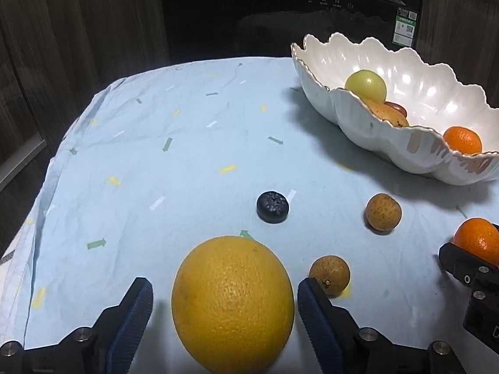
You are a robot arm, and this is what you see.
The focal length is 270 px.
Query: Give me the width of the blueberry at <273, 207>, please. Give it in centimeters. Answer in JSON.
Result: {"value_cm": 2.2}
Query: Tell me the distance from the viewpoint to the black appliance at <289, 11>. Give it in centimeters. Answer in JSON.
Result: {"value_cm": 43.3}
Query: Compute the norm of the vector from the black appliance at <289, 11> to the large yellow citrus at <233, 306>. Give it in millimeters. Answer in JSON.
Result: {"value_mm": 582}
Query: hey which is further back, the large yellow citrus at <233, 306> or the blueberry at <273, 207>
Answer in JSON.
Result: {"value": "blueberry"}
